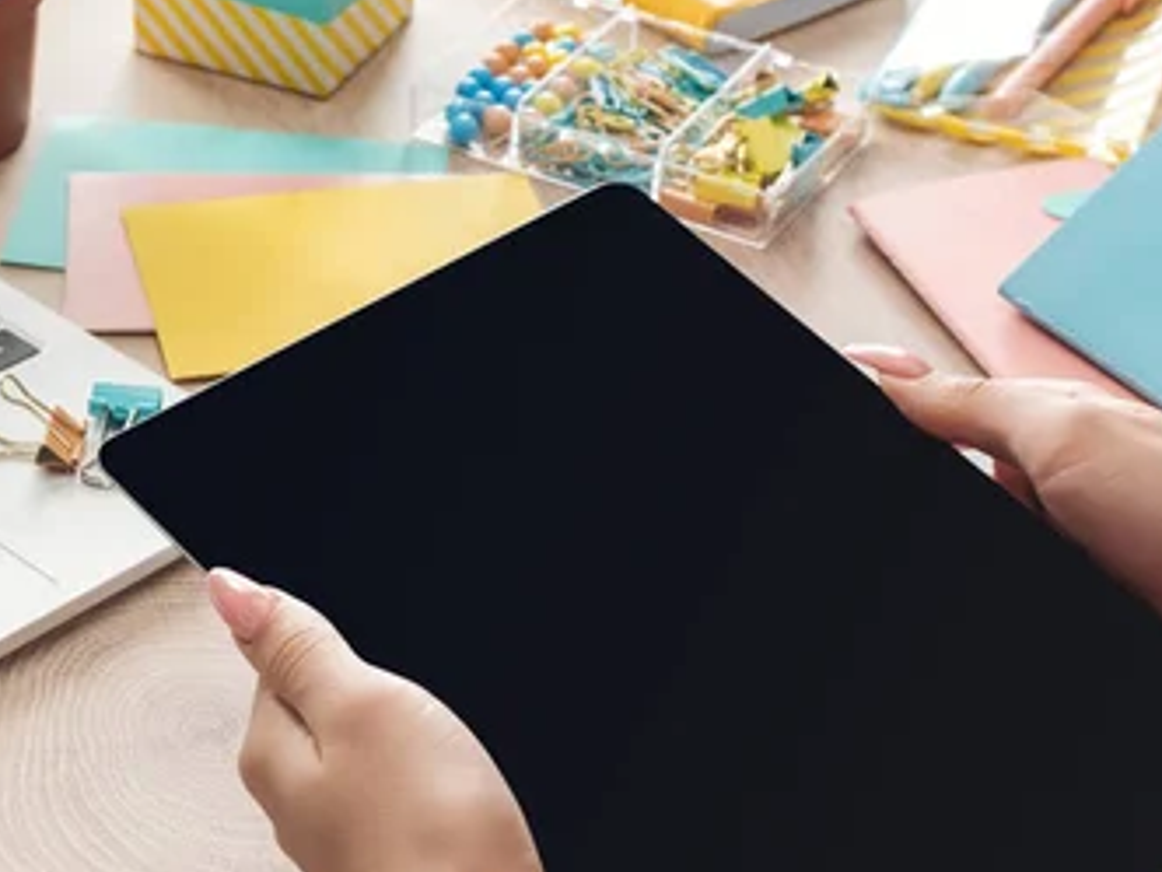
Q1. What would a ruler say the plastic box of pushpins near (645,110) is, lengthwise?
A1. Approx. 15.4 centimeters

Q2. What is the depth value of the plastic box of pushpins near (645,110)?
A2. Approx. 120.1 centimeters

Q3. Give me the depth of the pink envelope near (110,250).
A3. Approx. 115.1 centimeters

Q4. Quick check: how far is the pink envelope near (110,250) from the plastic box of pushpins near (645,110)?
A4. Approx. 20.5 centimeters

